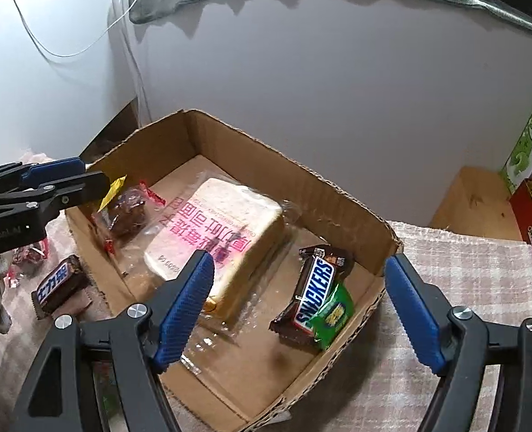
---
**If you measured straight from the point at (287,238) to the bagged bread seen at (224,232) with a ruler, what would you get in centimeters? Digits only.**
6.0

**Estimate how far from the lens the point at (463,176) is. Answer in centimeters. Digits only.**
60.6

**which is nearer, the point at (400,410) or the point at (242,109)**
point at (400,410)

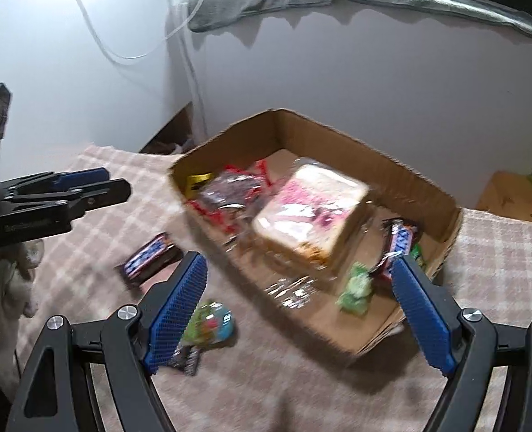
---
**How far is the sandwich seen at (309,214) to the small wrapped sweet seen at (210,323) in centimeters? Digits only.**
13.0

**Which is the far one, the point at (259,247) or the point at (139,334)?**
point at (259,247)

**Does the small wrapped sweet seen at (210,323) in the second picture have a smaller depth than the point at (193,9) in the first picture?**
yep

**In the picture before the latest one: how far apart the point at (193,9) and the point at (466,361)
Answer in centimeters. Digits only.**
70.3

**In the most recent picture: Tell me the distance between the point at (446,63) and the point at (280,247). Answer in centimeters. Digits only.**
58.3

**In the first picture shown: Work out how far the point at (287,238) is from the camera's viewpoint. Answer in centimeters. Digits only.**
24.0

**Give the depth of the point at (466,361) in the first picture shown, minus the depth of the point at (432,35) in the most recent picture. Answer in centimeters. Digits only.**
-37.8

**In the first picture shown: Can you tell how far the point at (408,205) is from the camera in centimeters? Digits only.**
78.6

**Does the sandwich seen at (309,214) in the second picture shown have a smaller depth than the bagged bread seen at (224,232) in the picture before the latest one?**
nope

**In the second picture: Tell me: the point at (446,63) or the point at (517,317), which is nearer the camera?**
point at (517,317)

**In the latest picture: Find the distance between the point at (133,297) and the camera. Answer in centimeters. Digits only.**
26.1

